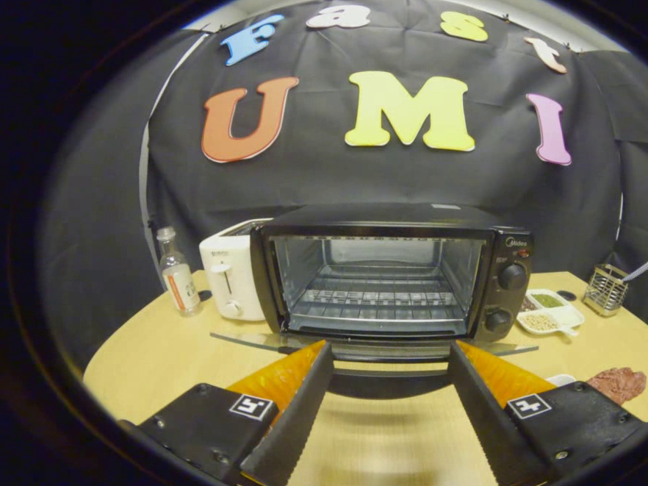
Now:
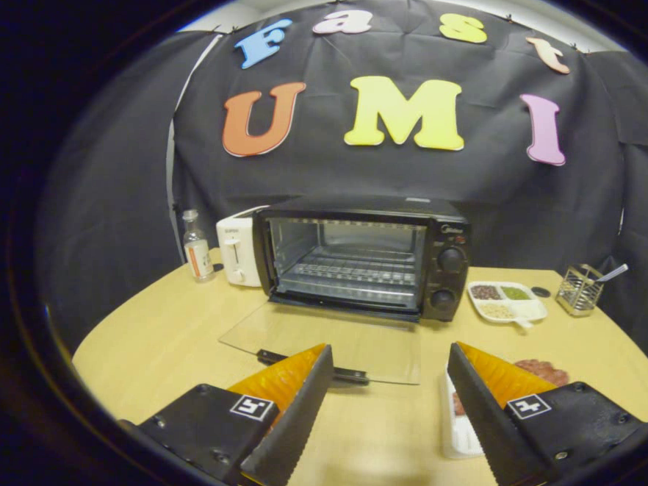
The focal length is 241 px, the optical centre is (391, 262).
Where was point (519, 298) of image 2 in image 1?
[553, 306]
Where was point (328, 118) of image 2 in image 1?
[324, 117]
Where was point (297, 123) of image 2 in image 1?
[289, 123]
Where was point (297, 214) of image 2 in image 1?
[309, 230]
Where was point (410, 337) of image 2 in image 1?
hidden
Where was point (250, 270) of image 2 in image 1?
[248, 302]
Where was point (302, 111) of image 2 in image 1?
[294, 109]
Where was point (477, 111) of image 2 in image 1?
[484, 110]
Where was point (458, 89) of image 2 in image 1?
[464, 86]
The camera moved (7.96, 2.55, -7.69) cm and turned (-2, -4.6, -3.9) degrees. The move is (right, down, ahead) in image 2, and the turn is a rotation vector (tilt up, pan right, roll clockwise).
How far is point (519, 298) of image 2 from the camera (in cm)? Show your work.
In image 1: (553, 306)
Lens distortion: too large to triangulate
Depth by eye: about 44.2 cm
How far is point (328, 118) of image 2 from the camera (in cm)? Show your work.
In image 1: (324, 117)
Lens distortion: too large to triangulate
Depth by eye: about 55.9 cm
